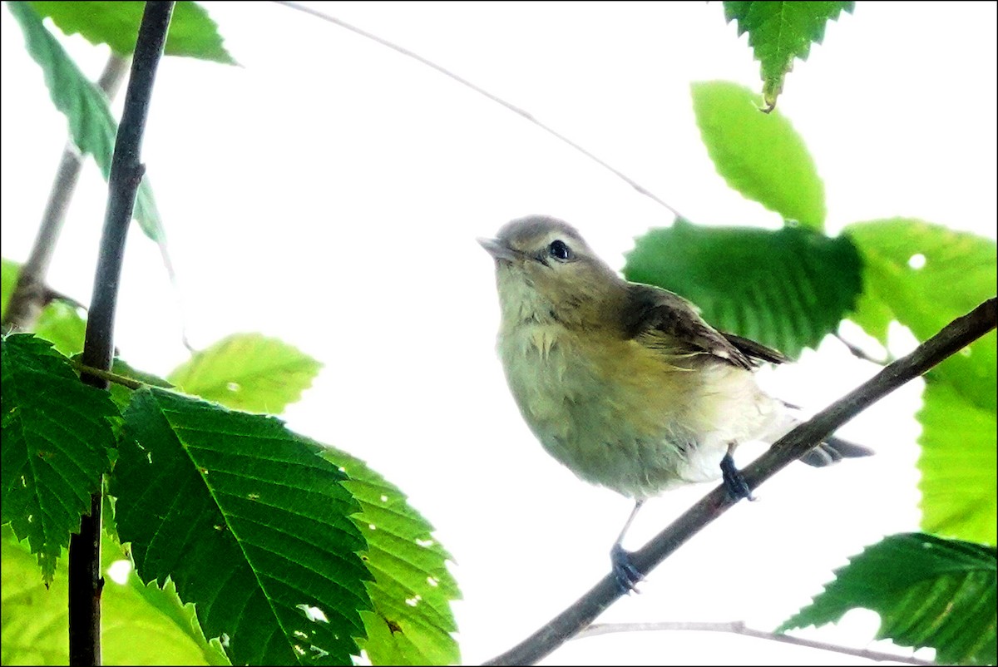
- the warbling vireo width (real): 2.0 inches
